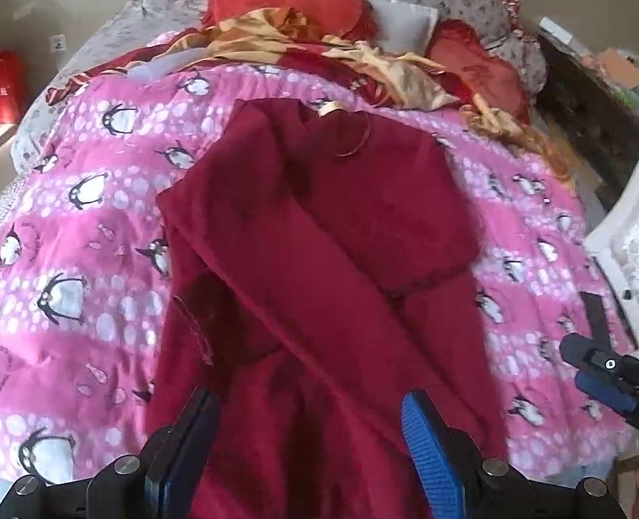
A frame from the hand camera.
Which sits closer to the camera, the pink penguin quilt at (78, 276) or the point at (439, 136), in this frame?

Closer: the pink penguin quilt at (78, 276)

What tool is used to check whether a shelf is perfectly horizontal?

A spirit level

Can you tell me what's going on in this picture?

A dark red long-sleeved top lies on a bed with a pink penguin-patterned cover, with pillows and a red and gold cloth behind it and black gripper parts in front.

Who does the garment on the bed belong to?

The photo can't tell me that.

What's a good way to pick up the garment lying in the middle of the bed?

Grip it gently by both shoulders and lift slowly so the fabric doesn't stretch or snag.

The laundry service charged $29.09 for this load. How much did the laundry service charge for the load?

$29.09

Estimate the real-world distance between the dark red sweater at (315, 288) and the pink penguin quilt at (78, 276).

They're about 217 millimetres apart.

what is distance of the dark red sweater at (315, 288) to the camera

331 millimetres or so.

